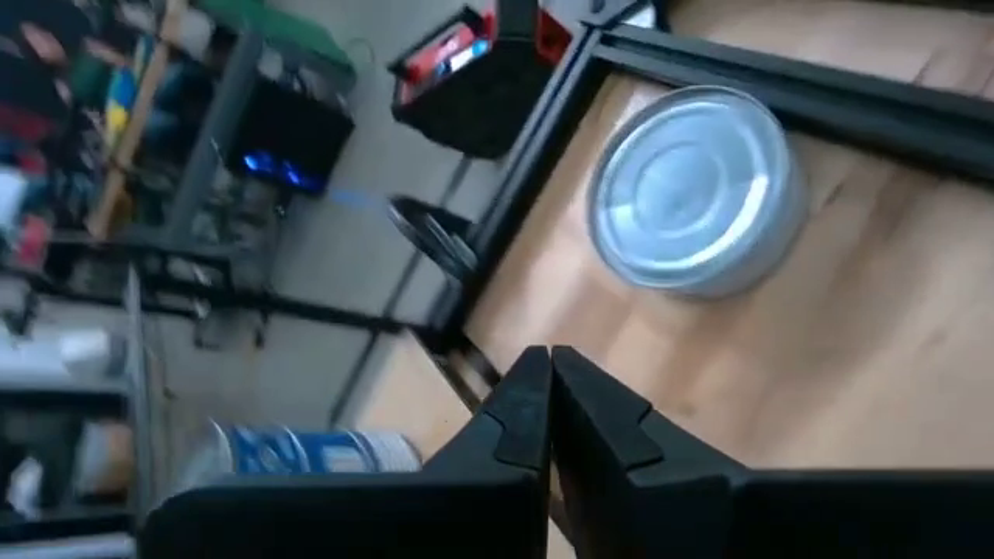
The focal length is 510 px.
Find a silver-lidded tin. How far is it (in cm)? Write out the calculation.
Location: (699, 193)
Endpoints: (592, 238), (793, 155)
Size in pixels = √((793 - 592)² + (238 - 155)²) = 217 px
Real size ≈ 8.7 cm
Depth = focal length × real size / size in pixels = 510 × 8.7 / 217 = 20.4 cm
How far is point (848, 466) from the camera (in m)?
0.175
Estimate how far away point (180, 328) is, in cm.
362.0
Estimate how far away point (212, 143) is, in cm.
234.5
